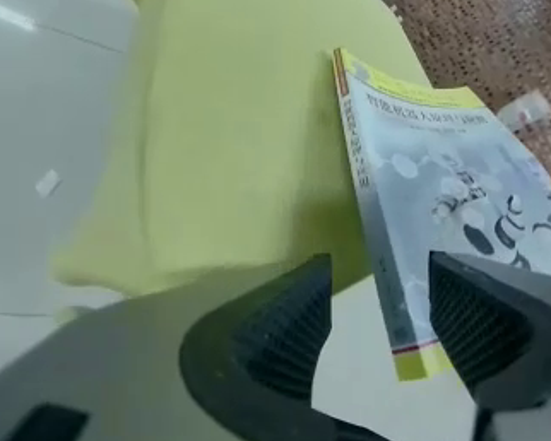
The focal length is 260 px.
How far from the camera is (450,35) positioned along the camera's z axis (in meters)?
1.88

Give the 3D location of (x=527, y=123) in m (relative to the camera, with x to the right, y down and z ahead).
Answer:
(2.098, -0.692, 1.391)

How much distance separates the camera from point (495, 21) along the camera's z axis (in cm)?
145.9

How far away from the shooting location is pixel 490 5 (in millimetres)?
1448

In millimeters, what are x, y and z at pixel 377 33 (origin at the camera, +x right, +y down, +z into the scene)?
(166, -339, 364)

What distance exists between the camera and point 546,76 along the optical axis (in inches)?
48.24

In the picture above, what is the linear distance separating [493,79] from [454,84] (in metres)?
0.43

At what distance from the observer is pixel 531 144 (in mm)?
1503

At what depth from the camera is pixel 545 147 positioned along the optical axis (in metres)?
1.41

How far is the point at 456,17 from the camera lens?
178.7 cm

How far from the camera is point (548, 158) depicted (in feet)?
4.61

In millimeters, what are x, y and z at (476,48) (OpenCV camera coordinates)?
(1998, -1715, 1698)

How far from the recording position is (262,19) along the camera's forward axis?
0.18 metres
